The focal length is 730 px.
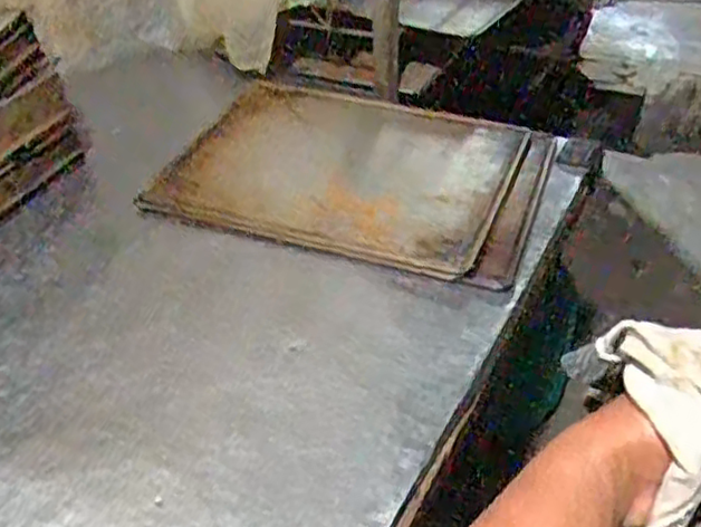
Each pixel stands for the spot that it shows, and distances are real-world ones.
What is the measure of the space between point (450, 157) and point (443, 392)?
405 millimetres

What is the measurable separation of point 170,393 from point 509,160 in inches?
22.10

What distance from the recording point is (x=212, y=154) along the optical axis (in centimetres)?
103.4

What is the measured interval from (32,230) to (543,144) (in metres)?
0.701

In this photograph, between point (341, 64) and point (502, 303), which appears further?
point (341, 64)

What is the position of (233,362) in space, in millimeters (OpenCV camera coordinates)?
(-124, 105, 779)

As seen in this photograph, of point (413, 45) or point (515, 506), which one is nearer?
point (515, 506)

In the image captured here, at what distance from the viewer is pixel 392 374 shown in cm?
75.0

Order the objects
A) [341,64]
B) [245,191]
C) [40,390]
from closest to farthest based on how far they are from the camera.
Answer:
[40,390]
[245,191]
[341,64]

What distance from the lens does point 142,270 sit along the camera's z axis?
90.7 cm

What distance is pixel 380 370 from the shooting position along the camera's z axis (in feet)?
2.470

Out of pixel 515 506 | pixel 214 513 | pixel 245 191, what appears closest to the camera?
pixel 515 506

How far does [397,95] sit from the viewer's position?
1.250m

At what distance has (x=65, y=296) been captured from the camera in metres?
0.891

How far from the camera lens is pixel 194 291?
0.866m

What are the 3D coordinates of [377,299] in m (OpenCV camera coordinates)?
(0.031, 0.041, 0.831)

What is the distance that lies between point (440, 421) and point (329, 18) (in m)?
0.732

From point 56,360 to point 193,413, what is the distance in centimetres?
18.3

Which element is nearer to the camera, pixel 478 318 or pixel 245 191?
pixel 478 318

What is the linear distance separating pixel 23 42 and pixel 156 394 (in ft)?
1.620

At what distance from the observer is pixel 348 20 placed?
46.44 inches

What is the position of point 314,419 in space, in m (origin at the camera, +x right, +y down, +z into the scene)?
(-0.035, 0.152, 0.713)

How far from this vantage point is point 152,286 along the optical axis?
881mm
